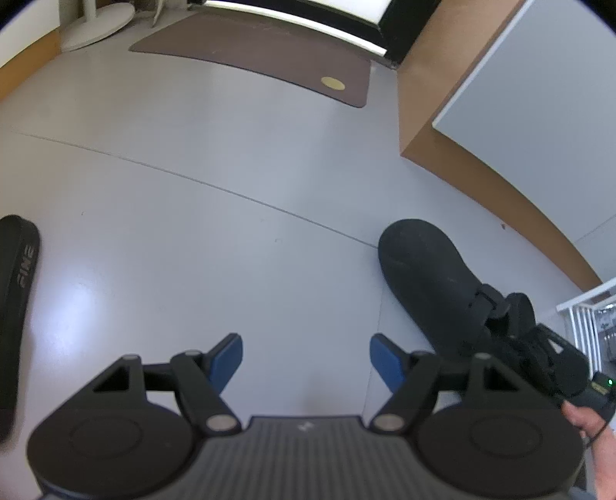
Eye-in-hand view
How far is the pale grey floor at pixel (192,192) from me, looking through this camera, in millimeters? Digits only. 299
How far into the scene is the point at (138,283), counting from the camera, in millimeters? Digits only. 244
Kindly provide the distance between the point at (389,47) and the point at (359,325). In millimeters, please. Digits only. 770
